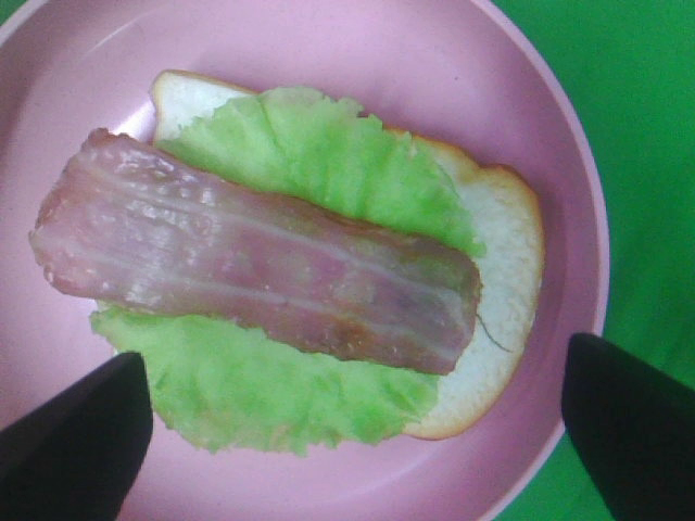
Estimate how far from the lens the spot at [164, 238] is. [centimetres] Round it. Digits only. 16
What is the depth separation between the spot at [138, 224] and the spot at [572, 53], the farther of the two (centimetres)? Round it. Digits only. 4
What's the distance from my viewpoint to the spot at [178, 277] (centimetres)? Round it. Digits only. 16
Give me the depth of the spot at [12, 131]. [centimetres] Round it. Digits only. 17
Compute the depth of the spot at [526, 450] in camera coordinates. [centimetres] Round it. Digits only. 18
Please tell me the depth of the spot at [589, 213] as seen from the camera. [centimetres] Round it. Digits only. 17
